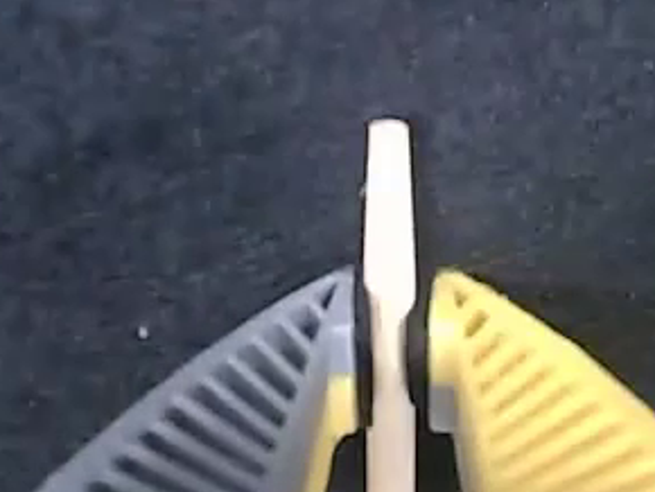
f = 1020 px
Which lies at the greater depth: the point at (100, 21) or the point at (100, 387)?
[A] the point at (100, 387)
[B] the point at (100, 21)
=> [A] the point at (100, 387)
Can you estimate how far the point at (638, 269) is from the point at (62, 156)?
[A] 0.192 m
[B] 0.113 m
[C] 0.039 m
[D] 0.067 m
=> [D] 0.067 m
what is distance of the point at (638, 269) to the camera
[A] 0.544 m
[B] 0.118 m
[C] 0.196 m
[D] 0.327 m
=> [B] 0.118 m
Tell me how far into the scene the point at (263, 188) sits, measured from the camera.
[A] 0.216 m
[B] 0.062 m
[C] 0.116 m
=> [C] 0.116 m
